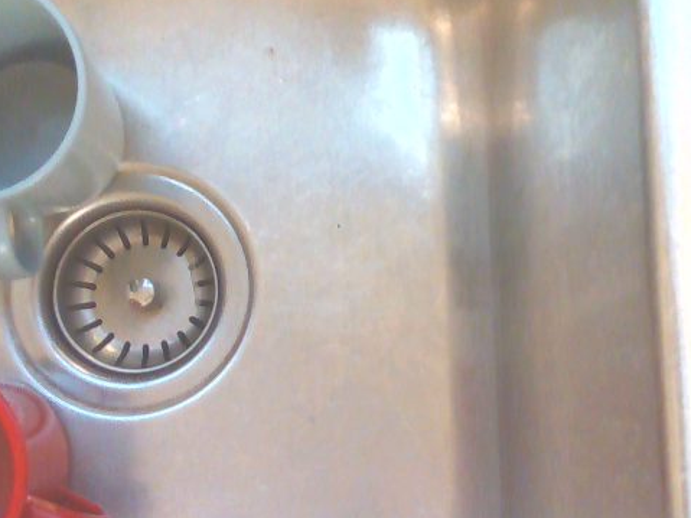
**Question:** If this photo were rotated 360 degrees, which side would the drain strainer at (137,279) be on, left or right?
**Answer:** left

**Question:** Which side of the drain strainer do I nudge, right or left, so it ends up farther from the middle of the image?
**Answer:** right

